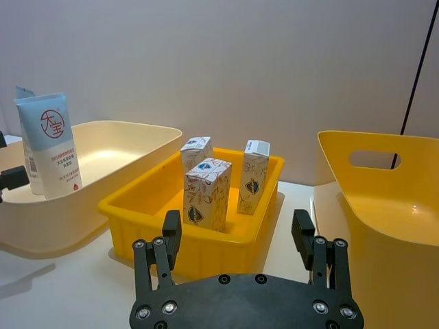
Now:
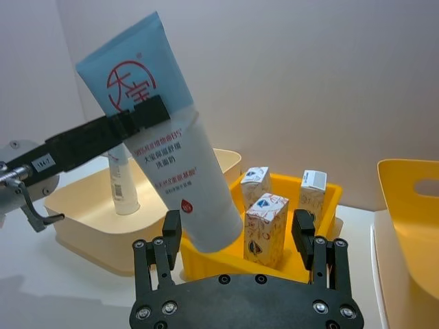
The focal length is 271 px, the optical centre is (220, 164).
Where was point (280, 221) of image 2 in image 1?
[223, 185]
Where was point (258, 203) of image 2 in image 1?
[199, 166]
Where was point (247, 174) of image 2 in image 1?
[188, 143]
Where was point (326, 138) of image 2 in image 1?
[269, 111]
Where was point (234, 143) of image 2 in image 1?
[175, 118]
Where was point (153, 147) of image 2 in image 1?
moved
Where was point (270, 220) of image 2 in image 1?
[212, 181]
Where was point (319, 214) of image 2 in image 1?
[263, 182]
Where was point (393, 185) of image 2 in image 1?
[330, 156]
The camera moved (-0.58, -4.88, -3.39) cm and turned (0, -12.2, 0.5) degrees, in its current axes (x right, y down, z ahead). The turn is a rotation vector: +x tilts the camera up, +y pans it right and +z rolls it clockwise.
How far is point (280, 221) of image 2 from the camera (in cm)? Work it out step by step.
Match in image 1: (223, 185)
Lens distortion: small
Without the rotation = (223, 185) rotated by (0, 12.2, -0.5) degrees = (282, 185)
Disparity in y = 185 - 221 = -36 px
Pixels from centre = 185 - 164 = 21 px
Depth = (focal length * move down - pixels from centre * move ahead) / disparity = (271 * (-4.88) - 21 * (-3.39)) / (-36) = (-1322.48 - (-71.19)) / (-36) = -1251.29 / (-36) = 34.8 cm
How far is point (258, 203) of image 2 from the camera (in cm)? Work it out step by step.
Match in image 1: (199, 166)
Lens distortion: small
Without the rotation = (199, 166) rotated by (0, 12.2, -0.5) degrees = (257, 166)
Disparity in y = 166 - 203 = -37 px
Pixels from centre = 166 - 164 = 2 px
Depth = (focal length * move down - pixels from centre * move ahead) / disparity = (271 * (-4.88) - 2 * (-3.39)) / (-37) = (-1322.48 - (-6.78)) / (-37) = -1315.7 / (-37) = 35.6 cm
